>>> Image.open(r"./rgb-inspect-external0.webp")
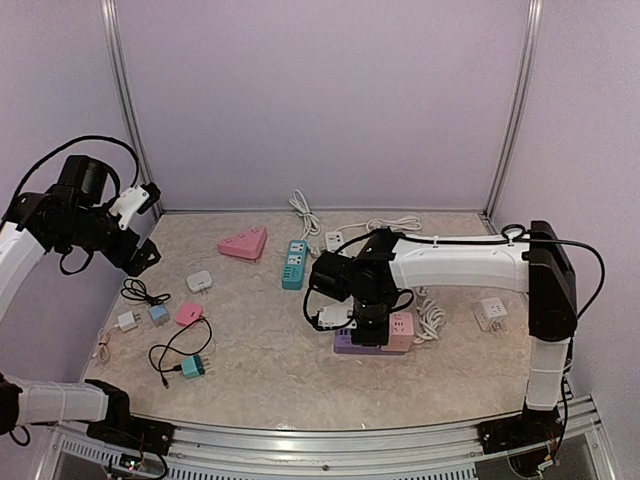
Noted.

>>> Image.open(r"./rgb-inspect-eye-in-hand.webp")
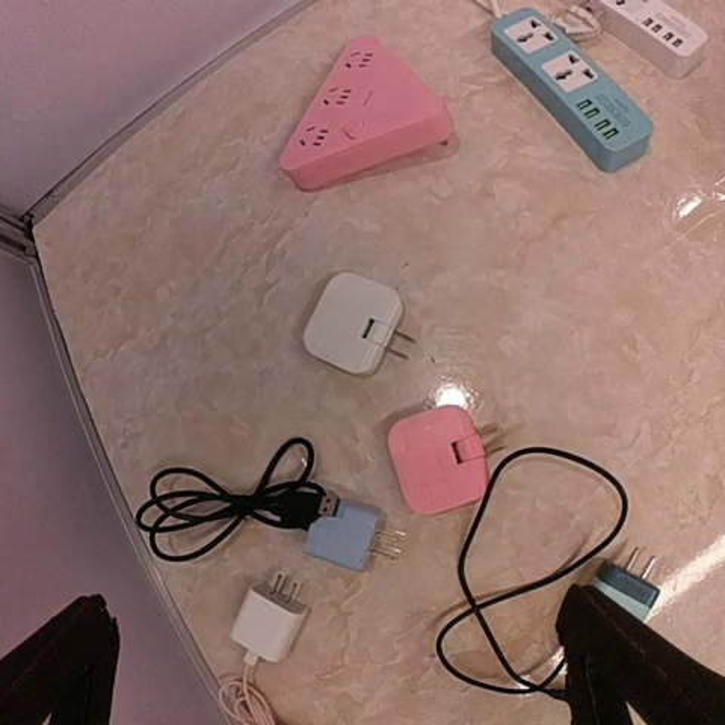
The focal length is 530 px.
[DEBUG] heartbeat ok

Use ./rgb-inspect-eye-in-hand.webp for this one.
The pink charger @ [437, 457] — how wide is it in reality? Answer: It measures about 5.8 centimetres.
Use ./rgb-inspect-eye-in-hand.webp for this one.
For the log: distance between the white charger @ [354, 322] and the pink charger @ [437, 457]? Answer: About 10.9 centimetres apart.
